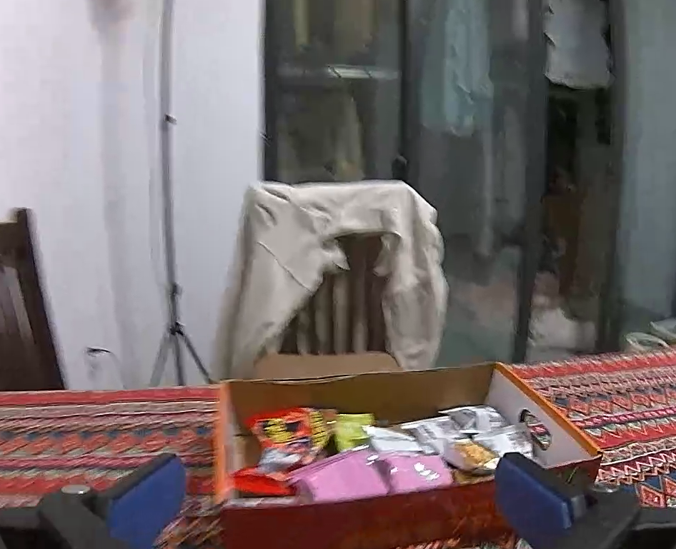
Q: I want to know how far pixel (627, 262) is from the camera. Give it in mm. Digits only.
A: 2381
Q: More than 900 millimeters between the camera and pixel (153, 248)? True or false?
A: true
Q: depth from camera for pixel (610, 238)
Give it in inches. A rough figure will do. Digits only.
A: 93
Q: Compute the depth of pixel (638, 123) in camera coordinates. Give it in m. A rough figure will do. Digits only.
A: 2.20
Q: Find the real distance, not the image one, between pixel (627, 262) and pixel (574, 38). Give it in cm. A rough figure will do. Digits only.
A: 136
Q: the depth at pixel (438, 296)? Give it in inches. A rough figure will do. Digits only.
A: 55
